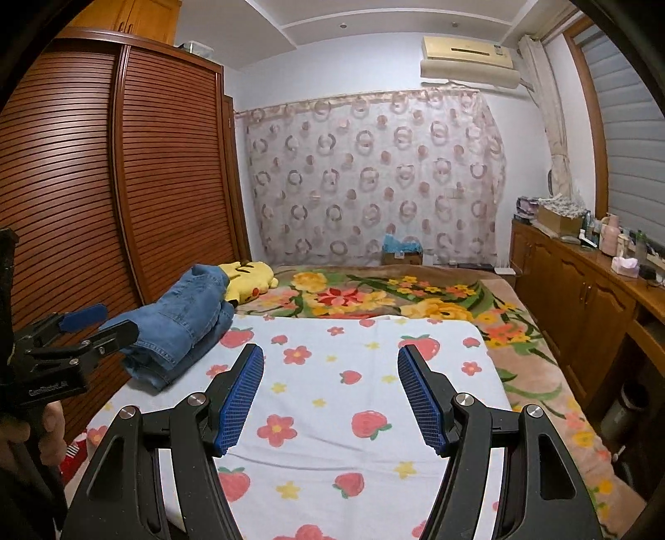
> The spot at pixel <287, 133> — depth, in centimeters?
Somewhere near 196.7 centimeters.
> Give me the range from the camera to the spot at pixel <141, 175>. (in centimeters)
I'd say 69.9 centimeters.
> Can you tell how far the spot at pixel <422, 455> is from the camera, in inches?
I'd estimate 9.8 inches.
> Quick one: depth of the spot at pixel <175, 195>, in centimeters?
I'd say 88.8 centimeters.
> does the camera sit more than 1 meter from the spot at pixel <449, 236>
yes
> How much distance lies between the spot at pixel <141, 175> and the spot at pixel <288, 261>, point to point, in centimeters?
~178.0 centimeters
